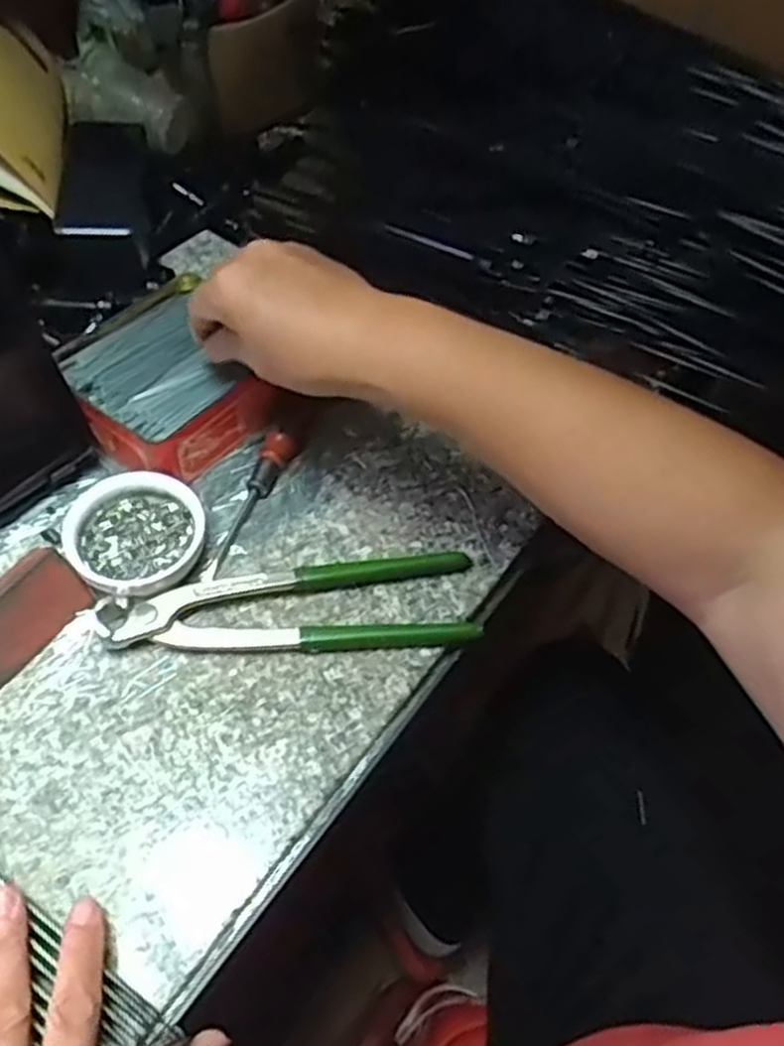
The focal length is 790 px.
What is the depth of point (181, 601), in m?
0.418
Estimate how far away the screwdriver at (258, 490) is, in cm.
46.3
